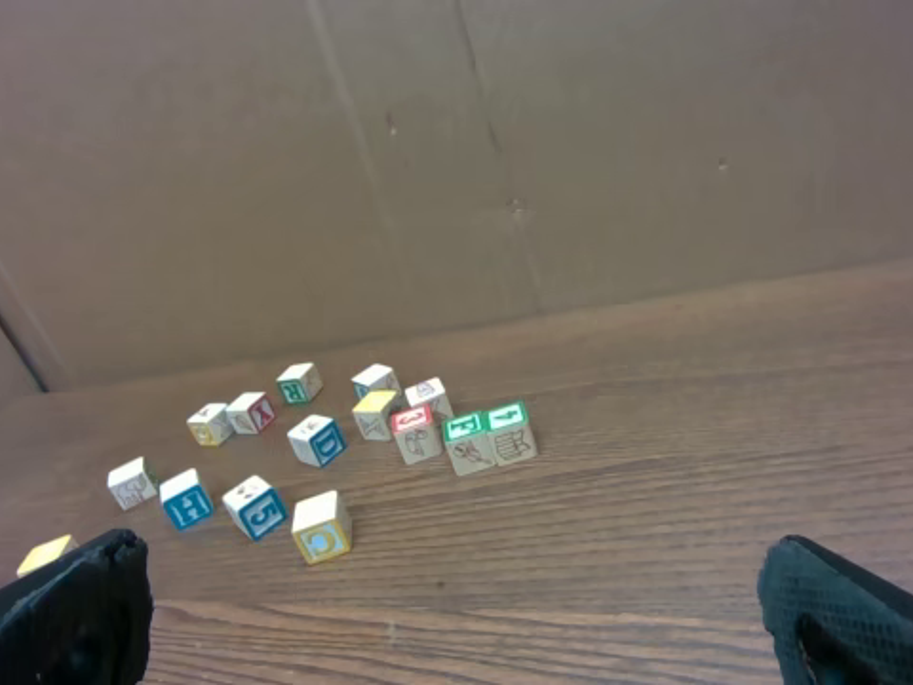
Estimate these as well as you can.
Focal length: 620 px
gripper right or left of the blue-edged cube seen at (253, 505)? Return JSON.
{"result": "right"}
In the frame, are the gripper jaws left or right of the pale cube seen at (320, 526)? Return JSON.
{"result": "right"}
